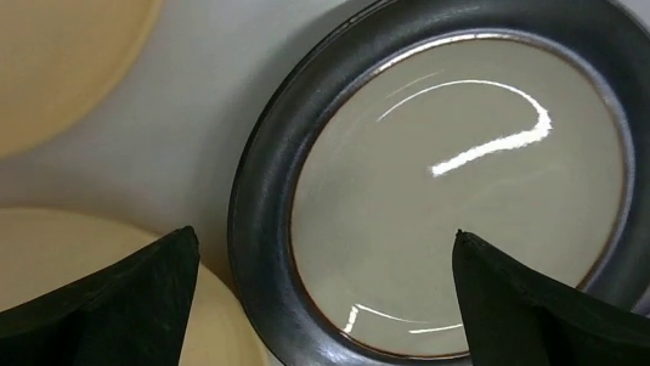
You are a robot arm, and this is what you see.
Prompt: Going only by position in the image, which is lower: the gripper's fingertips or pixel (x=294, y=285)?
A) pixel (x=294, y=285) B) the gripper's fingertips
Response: A

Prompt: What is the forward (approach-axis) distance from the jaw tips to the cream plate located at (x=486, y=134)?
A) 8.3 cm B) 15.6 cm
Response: A

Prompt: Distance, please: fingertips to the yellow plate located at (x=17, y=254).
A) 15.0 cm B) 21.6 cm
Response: A

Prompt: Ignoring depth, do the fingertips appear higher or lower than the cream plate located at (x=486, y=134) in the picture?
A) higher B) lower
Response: B

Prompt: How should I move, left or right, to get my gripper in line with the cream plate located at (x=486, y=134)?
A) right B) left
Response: A

